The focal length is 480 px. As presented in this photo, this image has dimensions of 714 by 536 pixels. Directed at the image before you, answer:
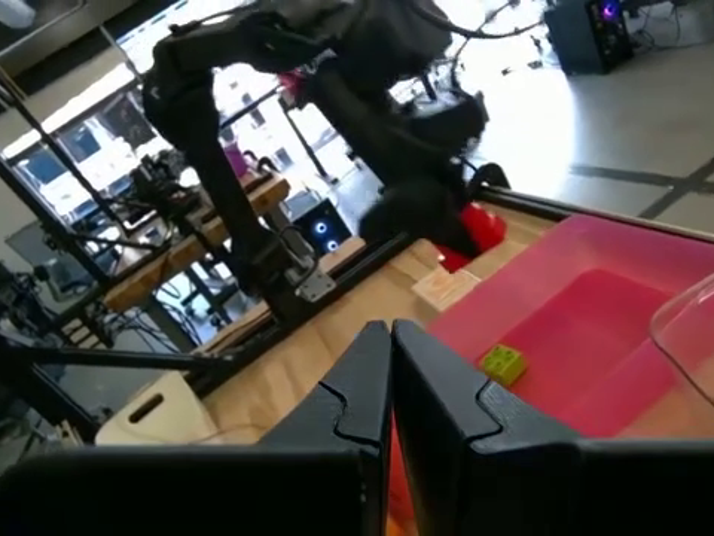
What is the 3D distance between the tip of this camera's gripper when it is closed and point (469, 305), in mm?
425

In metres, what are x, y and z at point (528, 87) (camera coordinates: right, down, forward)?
(1.468, -1.547, 4.137)

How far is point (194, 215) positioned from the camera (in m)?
1.73

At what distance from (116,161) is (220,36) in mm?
3704

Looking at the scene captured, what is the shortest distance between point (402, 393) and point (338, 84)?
34.7 cm

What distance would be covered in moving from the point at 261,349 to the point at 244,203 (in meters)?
0.25

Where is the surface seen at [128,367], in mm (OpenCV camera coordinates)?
(-347, 150, 728)

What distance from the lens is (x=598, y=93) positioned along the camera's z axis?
3.30m

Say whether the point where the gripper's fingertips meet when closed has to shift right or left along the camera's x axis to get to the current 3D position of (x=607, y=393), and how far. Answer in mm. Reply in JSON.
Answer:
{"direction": "right", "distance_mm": 180}

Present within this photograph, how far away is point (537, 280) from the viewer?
21.02 inches

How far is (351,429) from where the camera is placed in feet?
0.20

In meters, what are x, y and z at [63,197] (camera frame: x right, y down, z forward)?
(-1.866, -0.447, 3.029)

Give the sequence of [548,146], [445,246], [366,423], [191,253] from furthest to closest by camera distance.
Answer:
[548,146], [191,253], [445,246], [366,423]

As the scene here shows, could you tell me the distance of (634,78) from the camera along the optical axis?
10.489 feet

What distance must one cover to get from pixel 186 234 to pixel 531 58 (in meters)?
3.47

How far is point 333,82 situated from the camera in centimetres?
39.3

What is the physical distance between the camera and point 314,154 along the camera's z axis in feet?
13.01

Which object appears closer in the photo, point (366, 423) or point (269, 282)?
point (366, 423)

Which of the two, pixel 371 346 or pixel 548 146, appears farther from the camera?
pixel 548 146

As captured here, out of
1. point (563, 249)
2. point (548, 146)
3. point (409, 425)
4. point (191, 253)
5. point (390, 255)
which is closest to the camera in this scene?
point (409, 425)

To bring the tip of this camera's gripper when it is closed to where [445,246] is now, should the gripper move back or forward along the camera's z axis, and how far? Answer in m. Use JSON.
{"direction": "forward", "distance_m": 0.325}

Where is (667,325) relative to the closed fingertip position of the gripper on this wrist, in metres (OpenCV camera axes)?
(0.225, 0.025, 0.256)

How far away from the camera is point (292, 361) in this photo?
0.73 meters

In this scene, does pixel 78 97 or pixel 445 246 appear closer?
pixel 445 246

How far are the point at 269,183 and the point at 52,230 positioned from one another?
876 mm

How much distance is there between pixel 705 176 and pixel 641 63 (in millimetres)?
1713

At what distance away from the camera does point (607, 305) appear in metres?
0.49
